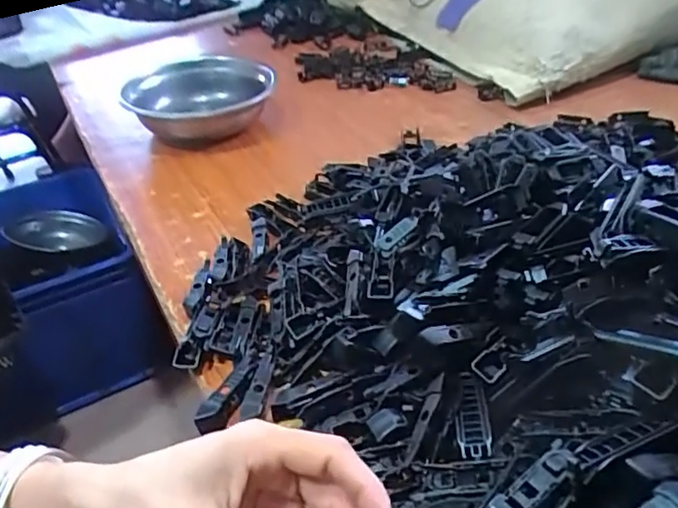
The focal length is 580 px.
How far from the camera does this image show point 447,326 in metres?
0.390

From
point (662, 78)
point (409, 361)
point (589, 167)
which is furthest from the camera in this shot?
point (662, 78)

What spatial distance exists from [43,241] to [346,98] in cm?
76.6

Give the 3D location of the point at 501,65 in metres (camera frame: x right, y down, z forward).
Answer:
(0.226, -0.262, 0.807)

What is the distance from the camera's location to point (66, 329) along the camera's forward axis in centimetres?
104.6

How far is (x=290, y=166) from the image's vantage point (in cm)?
67.6

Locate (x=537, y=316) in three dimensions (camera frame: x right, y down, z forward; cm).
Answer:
(12.8, 4.0, 37.3)

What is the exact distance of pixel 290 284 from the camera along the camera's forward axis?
1.543 feet

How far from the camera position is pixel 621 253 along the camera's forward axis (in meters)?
0.334

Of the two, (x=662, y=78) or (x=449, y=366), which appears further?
(x=662, y=78)

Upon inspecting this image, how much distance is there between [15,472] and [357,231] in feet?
1.066

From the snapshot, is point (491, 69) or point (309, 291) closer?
point (309, 291)

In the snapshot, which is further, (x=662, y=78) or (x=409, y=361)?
(x=662, y=78)

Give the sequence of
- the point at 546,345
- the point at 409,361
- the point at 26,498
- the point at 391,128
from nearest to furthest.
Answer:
the point at 26,498, the point at 546,345, the point at 409,361, the point at 391,128

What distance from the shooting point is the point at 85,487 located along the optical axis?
26.3 cm

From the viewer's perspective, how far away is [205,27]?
106.9 cm

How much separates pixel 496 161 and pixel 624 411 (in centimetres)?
23.7

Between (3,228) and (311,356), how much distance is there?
964 mm

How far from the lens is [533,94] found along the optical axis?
2.528 ft

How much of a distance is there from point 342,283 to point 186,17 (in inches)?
33.64

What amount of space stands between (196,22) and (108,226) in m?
0.462

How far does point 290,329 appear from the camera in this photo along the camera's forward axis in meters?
0.439

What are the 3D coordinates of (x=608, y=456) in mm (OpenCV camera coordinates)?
(132, 99, 284)
